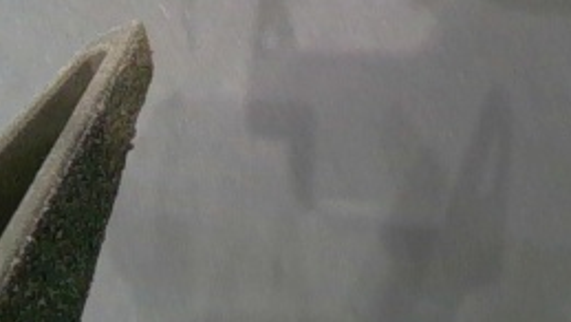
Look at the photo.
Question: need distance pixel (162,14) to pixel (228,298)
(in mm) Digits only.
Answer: 104

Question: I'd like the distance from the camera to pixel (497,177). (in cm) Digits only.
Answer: 22.6

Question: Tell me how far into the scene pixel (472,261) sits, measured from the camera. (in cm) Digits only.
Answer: 23.9

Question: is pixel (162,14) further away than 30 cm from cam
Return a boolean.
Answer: False

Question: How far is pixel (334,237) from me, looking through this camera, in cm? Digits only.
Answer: 24.9

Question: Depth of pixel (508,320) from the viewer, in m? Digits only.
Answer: 0.243

